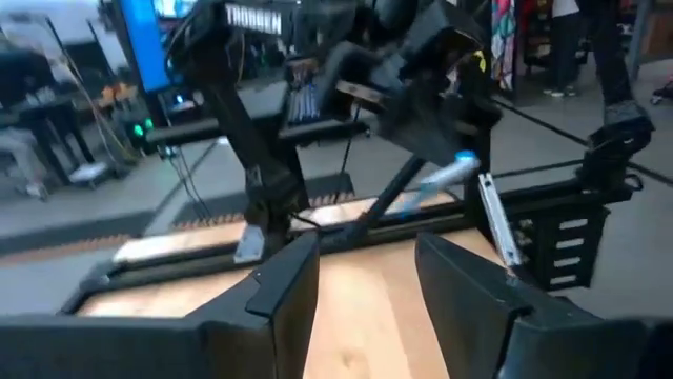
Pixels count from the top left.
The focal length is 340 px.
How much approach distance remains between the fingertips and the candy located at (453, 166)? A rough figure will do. 15 centimeters
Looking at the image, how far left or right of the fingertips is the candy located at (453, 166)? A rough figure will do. right 8 centimeters
